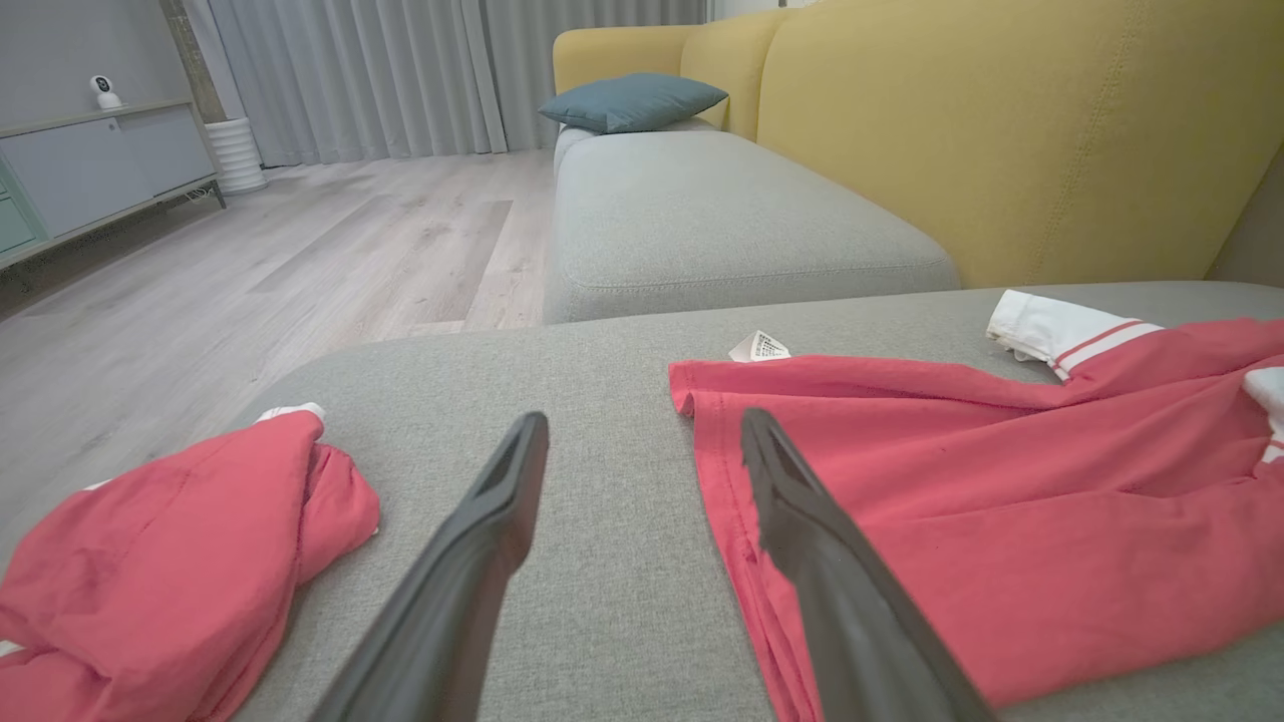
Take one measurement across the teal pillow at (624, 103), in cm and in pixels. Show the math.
Physical size ≈ 63.8 cm
Edge pixels: (542, 113), (725, 92)
Size in pixels = √((725 - 542)² + (113 - 92)²) = 184 px
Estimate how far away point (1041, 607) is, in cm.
18.6
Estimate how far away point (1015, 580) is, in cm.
19.4
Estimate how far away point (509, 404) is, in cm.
32.9
